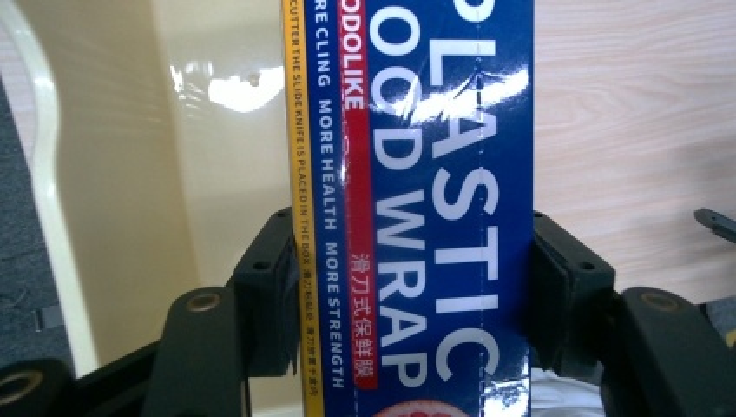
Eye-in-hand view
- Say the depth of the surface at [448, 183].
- 8.2 cm
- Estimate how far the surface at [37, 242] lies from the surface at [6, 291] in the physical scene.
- 14.5 cm
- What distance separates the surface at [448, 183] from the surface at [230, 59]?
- 28.3 cm
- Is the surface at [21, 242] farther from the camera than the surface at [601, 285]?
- yep
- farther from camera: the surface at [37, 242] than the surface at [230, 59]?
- yep
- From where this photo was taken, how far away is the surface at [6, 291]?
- 92.9 cm
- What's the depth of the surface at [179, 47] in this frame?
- 29.7 cm
